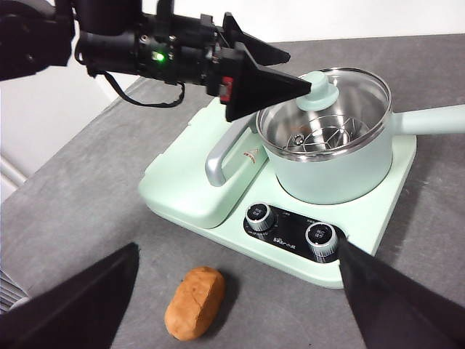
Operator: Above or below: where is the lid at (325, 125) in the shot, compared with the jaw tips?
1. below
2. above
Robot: 2
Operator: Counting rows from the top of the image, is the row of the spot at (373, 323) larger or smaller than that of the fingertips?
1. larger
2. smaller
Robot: 1
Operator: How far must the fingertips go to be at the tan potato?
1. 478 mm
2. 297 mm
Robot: 2
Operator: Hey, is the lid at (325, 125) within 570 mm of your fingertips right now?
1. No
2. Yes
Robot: 2
